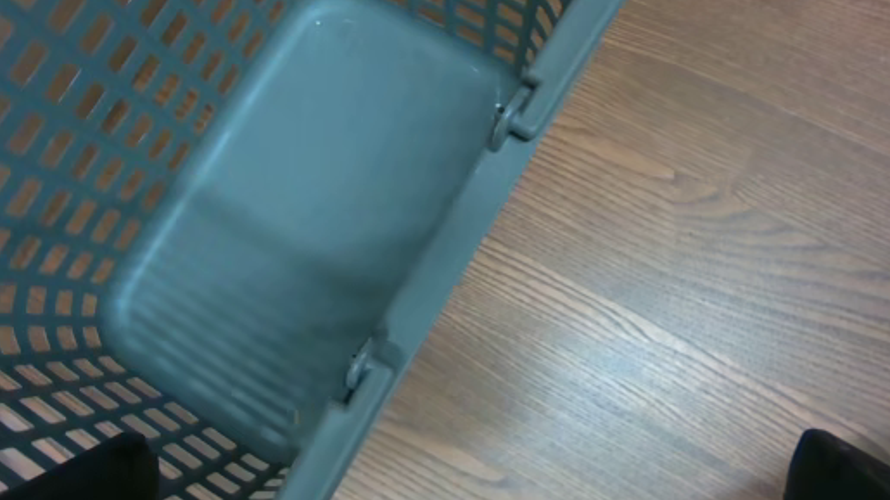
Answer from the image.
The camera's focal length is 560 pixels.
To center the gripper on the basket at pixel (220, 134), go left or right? Left
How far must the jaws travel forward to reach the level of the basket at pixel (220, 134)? 400 millimetres
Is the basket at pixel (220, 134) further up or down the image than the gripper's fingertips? Up
